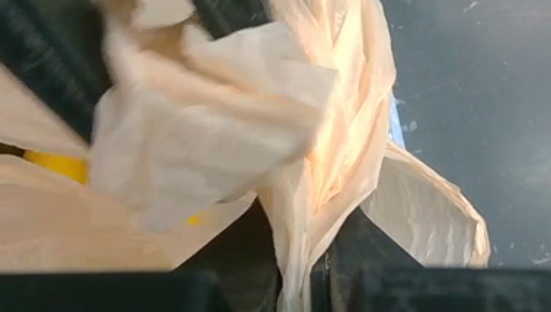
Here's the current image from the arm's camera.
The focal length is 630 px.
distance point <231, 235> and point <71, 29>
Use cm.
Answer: I get 3.9 centimetres.
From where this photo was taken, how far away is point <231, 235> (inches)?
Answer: About 3.9 inches.
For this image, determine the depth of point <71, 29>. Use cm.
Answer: Looks like 7.9 centimetres.
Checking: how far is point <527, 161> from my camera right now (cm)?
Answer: Somewhere near 44.6 centimetres.
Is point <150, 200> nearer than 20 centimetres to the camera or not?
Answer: yes
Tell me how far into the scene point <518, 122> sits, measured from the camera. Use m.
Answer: 0.450 metres or so.
